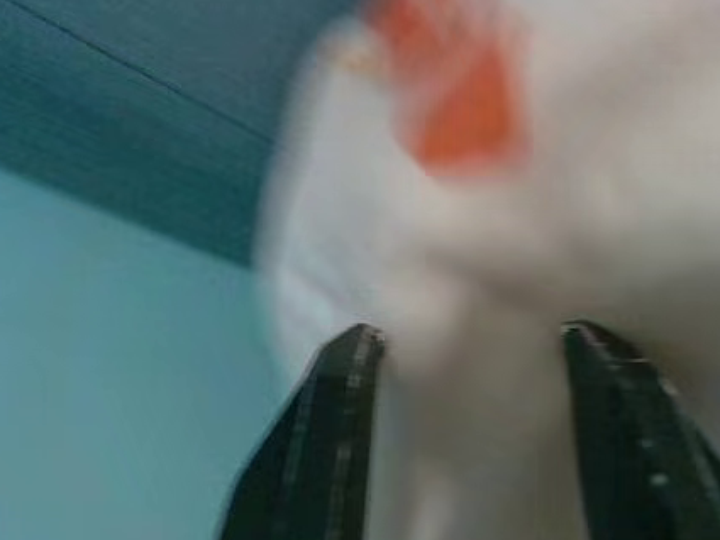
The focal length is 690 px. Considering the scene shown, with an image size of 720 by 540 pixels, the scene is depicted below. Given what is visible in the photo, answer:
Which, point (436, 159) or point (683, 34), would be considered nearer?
point (683, 34)

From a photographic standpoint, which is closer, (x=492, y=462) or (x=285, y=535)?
(x=285, y=535)

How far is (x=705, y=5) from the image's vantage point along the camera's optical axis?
8.5 cm

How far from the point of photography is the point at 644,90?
0.091 metres

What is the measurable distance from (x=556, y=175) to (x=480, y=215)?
15mm

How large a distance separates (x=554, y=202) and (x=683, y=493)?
4.8 centimetres

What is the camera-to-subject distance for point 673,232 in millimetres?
89

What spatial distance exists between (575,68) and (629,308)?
37 millimetres

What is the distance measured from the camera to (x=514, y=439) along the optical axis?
0.109 metres

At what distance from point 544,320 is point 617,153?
0.091 feet

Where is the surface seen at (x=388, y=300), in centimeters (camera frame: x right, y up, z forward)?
(0.5, -0.5, 12.4)

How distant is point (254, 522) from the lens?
7.5cm

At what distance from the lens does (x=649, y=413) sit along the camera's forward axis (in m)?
0.079

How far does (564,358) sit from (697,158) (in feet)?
0.116

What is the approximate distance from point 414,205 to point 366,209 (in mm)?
12

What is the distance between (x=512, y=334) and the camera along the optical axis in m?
0.108

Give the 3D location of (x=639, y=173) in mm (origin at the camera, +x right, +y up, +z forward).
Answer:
(39, 13, 92)

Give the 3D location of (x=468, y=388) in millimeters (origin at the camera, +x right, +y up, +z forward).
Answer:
(18, -19, 112)

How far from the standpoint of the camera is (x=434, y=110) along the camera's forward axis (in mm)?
124

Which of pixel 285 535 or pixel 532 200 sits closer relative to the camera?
pixel 285 535

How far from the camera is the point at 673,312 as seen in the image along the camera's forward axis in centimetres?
9.0
